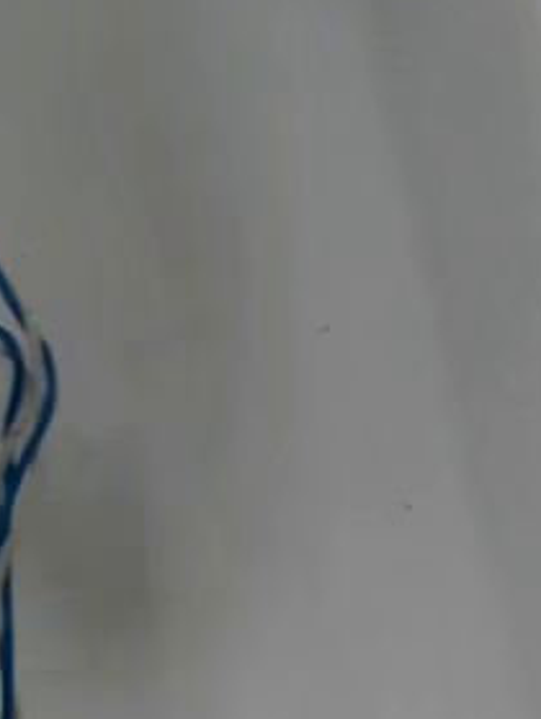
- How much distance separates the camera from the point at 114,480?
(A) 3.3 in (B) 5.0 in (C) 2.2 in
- B
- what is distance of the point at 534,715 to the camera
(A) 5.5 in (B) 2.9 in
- A
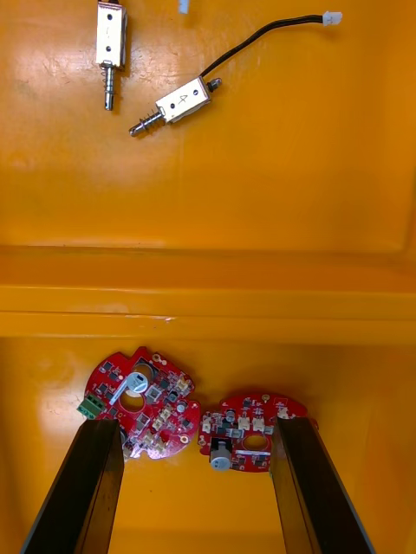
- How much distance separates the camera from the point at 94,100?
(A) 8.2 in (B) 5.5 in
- A
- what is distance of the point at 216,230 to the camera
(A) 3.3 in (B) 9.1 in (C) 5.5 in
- B
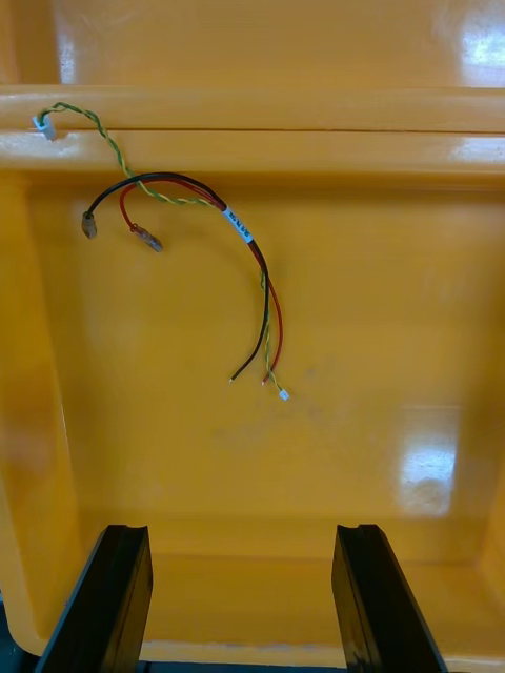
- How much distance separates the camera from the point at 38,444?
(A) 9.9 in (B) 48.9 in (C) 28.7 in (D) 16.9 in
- A
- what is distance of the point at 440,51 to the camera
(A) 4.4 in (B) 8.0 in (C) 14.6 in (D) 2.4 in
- B
